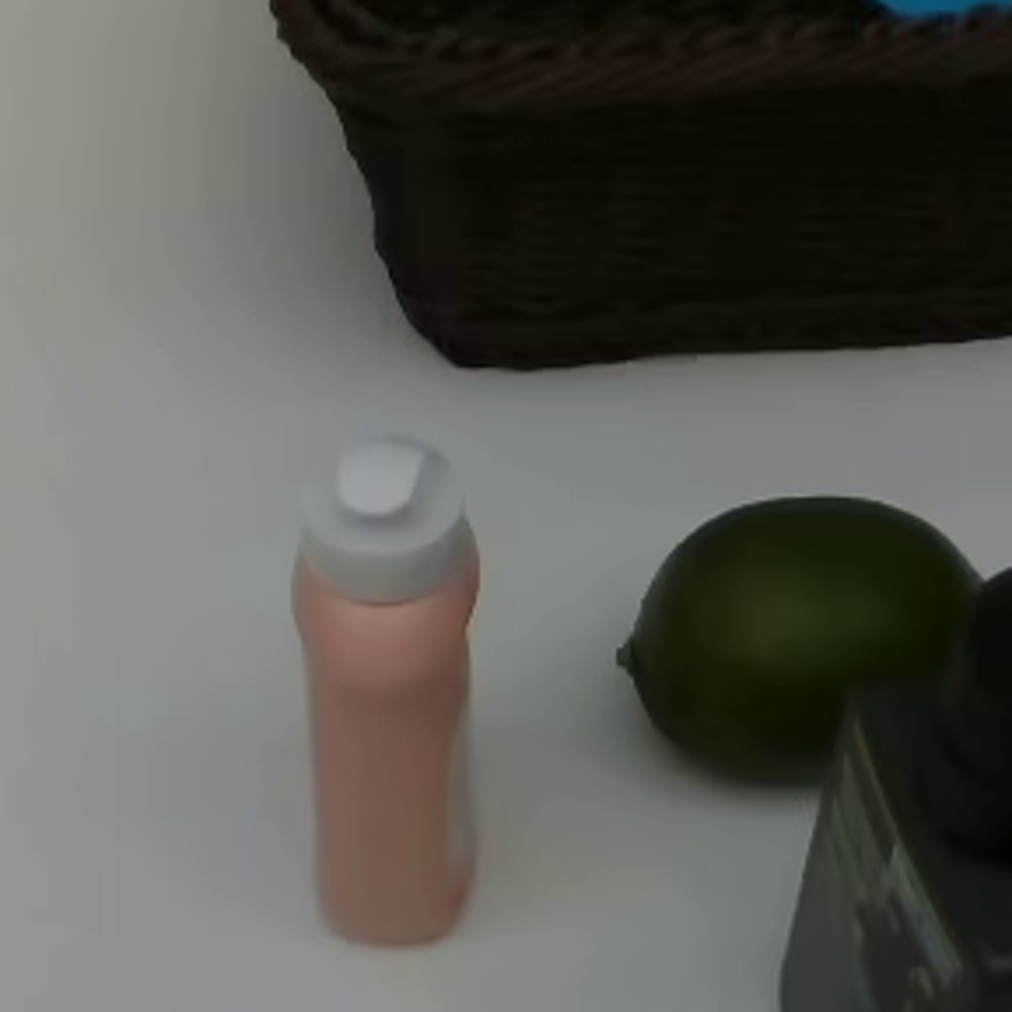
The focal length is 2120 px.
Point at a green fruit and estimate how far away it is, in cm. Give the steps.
Location: (789, 604)
Edge pixels: (667, 733), (911, 518)
Size in the image = √((911 − 667)² + (733 − 518)²) = 325 px
Physical size ≈ 6.7 cm
Depth = focal length × physical size ÷ size in the image = 2120 × 6.7 ÷ 325 = 43.7 cm
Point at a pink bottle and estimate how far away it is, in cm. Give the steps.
Location: (383, 569)
Edge pixels: (309, 691), (467, 691)
Size in the image = 467 − 309 = 158 px
Physical size ≈ 2.8 cm
Depth = focal length × physical size ÷ size in the image = 2120 × 2.8 ÷ 158 = 37.6 cm
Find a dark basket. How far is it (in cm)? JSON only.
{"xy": [618, 173], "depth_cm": 48.3}
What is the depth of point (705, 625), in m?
0.438
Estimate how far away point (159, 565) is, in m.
0.503
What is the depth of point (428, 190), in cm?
48.6
